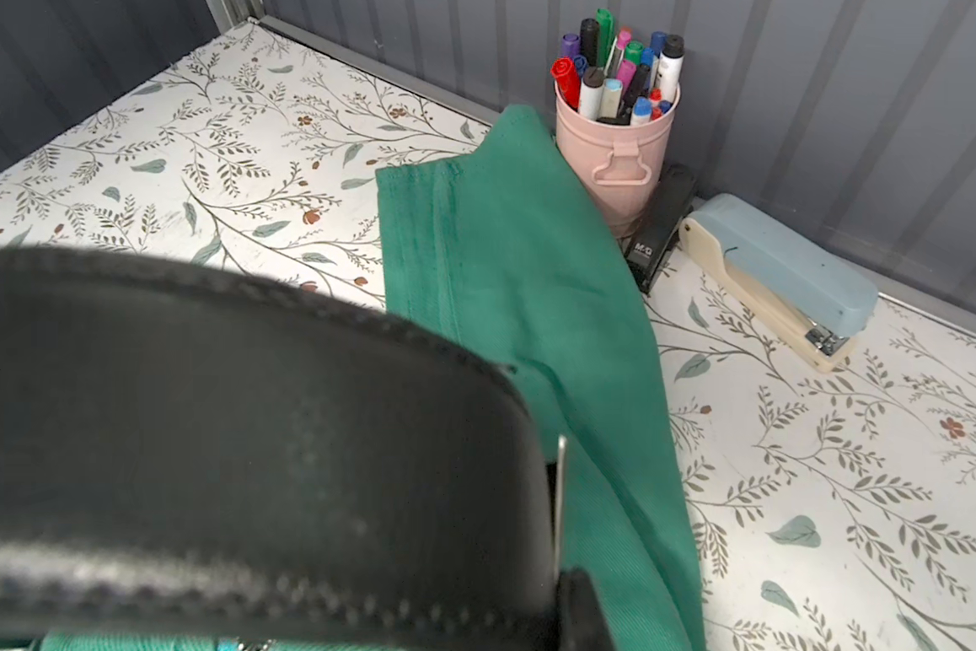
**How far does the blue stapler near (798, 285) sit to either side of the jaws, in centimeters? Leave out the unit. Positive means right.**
17.5

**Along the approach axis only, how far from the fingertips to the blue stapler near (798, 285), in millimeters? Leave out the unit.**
295

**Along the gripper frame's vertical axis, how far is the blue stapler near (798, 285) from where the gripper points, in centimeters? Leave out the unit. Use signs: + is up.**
-9.5

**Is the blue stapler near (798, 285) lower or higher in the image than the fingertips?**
higher

